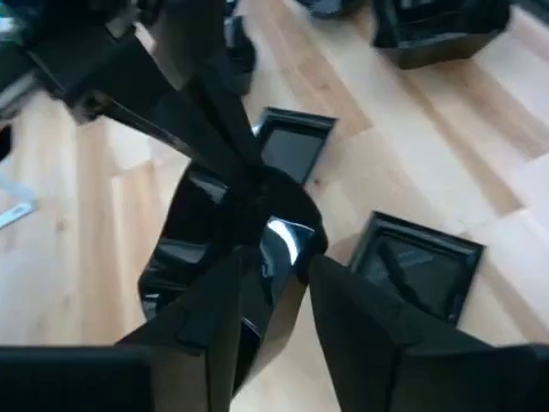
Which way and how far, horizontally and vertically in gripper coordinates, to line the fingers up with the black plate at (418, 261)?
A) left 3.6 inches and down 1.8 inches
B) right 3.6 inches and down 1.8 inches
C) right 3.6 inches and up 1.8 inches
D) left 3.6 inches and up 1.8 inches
B
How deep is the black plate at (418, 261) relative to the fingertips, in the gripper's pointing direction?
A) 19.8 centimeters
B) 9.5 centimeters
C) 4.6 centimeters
B
